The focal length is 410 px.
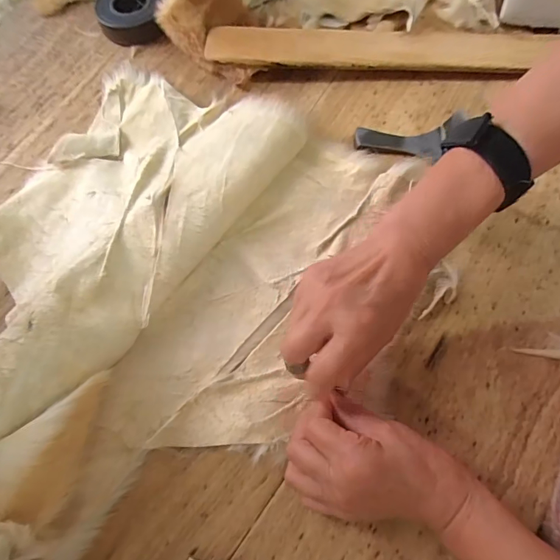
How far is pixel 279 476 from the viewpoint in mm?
307

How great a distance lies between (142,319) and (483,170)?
0.280m

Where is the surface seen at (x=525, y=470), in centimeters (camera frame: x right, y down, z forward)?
(19.1, 14.9, 30.4)

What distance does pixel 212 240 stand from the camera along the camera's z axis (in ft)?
1.224

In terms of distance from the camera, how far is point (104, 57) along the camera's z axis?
51.8 cm

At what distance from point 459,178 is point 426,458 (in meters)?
0.194

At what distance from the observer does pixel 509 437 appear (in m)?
0.317

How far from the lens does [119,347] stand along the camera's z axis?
1.069ft

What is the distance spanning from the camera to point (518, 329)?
35.7 centimetres

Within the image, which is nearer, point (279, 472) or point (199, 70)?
point (279, 472)

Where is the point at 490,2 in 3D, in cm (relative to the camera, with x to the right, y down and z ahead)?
(25.0, -32.4, 52.2)

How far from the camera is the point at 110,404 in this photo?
1.070 ft

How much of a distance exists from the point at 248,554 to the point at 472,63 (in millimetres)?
541

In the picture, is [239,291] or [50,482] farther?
[239,291]

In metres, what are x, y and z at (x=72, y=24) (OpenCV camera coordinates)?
(-0.261, -0.316, 0.541)

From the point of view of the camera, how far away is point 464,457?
310 millimetres

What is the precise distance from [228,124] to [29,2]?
35.1cm

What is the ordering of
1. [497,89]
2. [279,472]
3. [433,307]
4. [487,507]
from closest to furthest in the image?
[487,507]
[279,472]
[433,307]
[497,89]

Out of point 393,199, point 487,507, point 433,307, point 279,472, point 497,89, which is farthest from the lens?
point 497,89

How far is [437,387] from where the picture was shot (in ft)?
1.100

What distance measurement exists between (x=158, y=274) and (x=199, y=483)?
174 millimetres

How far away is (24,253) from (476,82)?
51.5 centimetres

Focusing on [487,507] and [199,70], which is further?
[199,70]
